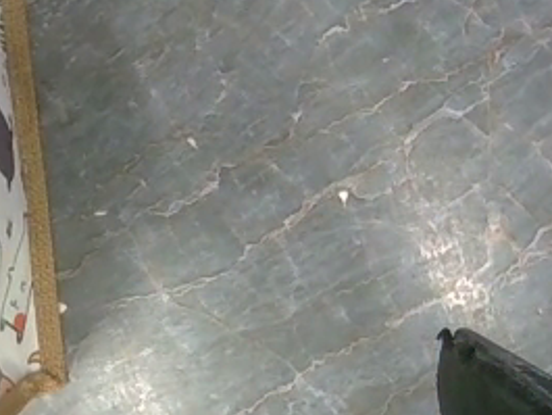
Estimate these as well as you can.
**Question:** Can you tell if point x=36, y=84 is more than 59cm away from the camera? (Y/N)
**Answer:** N

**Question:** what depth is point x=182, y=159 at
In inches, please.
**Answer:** 16.0

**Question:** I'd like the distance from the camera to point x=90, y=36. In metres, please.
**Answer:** 0.406

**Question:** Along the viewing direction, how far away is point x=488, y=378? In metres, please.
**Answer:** 0.124

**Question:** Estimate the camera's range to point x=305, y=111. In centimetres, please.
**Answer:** 40.1

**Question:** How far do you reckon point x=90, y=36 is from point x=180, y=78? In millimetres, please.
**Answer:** 50

